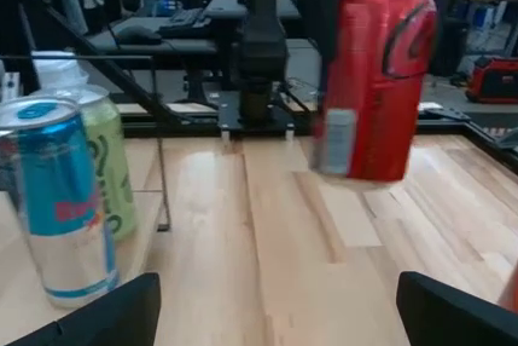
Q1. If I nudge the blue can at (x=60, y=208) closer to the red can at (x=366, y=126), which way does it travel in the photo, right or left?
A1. Right.

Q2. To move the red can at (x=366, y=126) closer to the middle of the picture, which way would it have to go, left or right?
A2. Left.

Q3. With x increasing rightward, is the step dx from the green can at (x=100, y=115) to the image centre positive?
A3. Yes.

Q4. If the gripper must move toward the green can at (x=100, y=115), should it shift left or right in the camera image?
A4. Left.

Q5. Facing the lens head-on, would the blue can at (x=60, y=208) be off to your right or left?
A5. Right.

